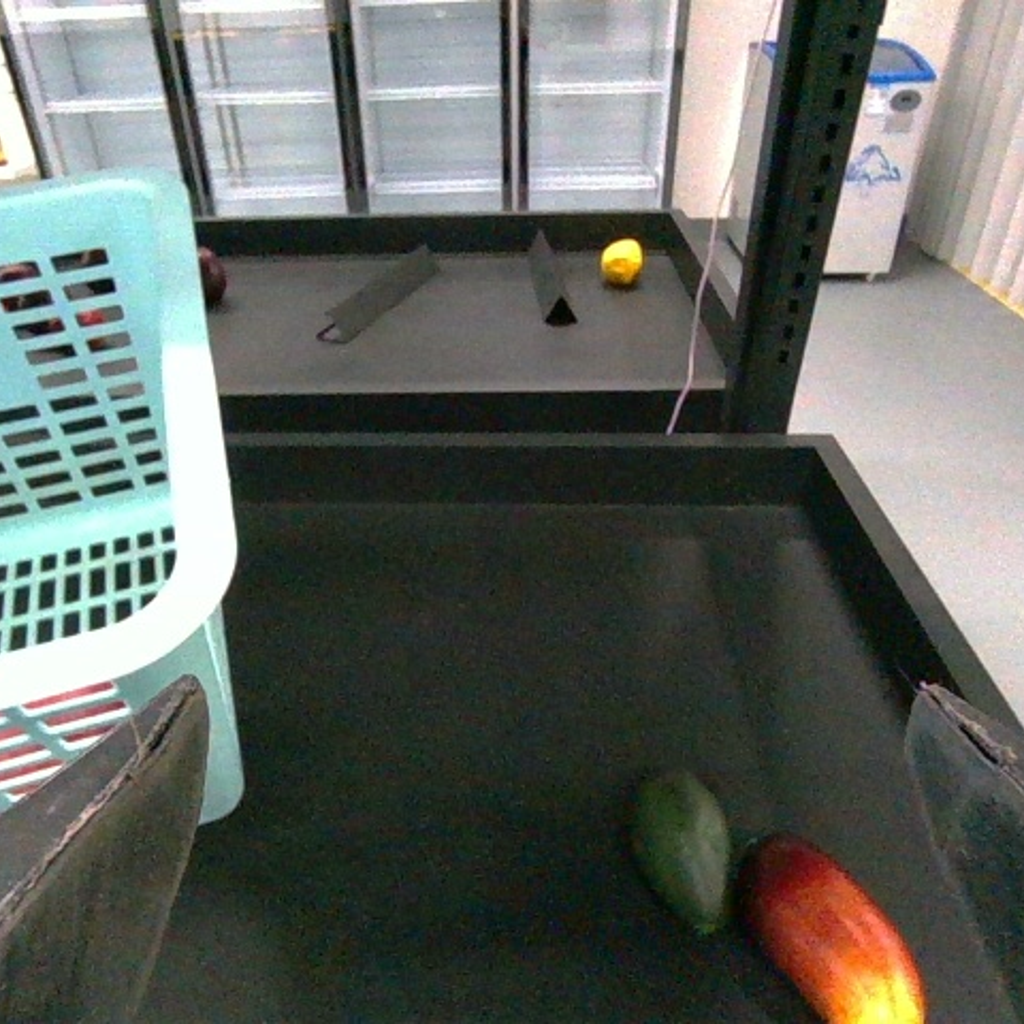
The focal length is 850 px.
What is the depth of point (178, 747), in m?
0.089
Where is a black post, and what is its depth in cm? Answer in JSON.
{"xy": [794, 195], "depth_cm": 71.7}
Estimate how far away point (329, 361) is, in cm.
114.2
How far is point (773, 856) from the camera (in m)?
0.474
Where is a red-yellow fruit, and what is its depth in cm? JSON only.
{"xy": [830, 933], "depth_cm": 43.0}
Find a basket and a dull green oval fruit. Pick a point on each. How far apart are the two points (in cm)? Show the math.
Basket: at (16, 489), depth ≈ 47.4 cm
Dull green oval fruit: at (683, 848), depth ≈ 48.2 cm
Gap in the image plane ≈ 42.8 cm
Depth gap = 48.2 - 47.4 = 0.8 cm
Straight-line distance = √(gap in the image plane² + depth gap²) = √(42.8² + 0.8²) = 42.8 cm
